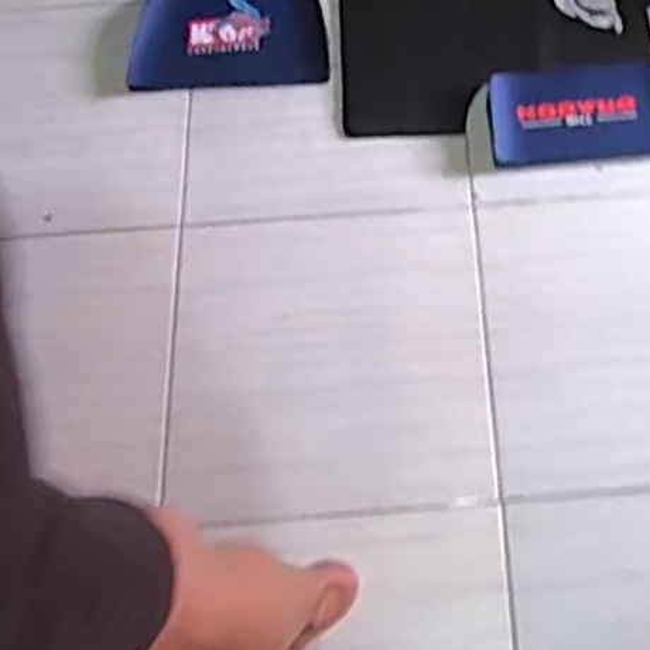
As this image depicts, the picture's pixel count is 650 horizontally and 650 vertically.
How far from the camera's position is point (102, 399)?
125.0cm

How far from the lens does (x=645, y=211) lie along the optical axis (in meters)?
1.250

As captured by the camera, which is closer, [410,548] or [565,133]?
[410,548]

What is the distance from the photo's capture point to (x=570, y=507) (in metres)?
1.120

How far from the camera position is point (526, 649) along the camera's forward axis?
1.106 m

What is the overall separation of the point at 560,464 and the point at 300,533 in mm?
317

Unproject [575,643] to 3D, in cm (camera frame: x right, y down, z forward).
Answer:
(28.9, 36.3, 110.4)

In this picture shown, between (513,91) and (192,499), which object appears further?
(513,91)

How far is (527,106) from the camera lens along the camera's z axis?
1302mm

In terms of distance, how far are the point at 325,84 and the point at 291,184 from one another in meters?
0.164

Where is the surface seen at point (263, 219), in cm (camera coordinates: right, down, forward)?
(-8.4, -14.9, 134.4)

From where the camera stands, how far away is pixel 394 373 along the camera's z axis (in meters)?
1.222

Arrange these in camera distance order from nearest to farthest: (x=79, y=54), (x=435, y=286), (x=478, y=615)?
(x=478, y=615) → (x=435, y=286) → (x=79, y=54)

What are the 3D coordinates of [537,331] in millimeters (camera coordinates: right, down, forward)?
(278, 9, 1224)

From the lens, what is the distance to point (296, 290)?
4.253 feet

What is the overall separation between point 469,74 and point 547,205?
229mm

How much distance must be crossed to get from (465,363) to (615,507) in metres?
0.250

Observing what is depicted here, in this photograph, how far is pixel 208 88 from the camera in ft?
4.636

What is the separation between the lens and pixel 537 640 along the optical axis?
1106 mm

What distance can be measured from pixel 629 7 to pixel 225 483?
88.7 centimetres

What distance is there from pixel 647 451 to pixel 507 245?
0.326 metres

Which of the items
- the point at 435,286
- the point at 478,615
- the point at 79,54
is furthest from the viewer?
the point at 79,54

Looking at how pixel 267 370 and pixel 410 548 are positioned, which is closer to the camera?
pixel 410 548
